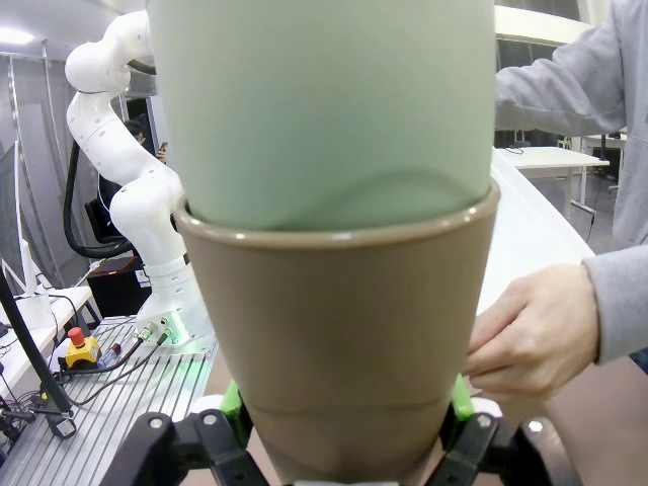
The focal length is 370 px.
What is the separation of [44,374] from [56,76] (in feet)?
13.84

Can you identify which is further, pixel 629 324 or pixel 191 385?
pixel 191 385

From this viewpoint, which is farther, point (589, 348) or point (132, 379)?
point (132, 379)

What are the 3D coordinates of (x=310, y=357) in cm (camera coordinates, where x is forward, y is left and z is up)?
(7.1, 0.3, -2.1)

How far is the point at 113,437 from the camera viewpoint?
1.791 feet

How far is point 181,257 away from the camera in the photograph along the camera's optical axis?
77.7 centimetres

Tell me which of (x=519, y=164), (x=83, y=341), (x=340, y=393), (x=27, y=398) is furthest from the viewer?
(x=519, y=164)

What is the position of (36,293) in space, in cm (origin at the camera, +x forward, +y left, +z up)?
(72.5, 73.8, -9.9)

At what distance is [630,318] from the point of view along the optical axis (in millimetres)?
188

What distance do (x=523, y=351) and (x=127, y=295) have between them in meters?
2.32

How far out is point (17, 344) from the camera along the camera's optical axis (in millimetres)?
670

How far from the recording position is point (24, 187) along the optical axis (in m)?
2.61

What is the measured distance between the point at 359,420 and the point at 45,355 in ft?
3.07

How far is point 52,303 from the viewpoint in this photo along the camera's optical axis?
875mm

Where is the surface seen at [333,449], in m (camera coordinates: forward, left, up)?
(0.088, -0.003, -0.052)

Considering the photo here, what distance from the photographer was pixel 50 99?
289.9 centimetres

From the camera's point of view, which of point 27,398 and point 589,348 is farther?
point 27,398

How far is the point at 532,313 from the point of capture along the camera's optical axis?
0.22 m

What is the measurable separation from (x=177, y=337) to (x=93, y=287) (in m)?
1.69

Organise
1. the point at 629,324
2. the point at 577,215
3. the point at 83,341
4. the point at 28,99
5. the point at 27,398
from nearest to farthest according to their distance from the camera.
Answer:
the point at 629,324 < the point at 27,398 < the point at 83,341 < the point at 28,99 < the point at 577,215

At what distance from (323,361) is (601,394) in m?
0.47

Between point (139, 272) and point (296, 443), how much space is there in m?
2.25

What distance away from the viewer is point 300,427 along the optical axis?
8.5 centimetres
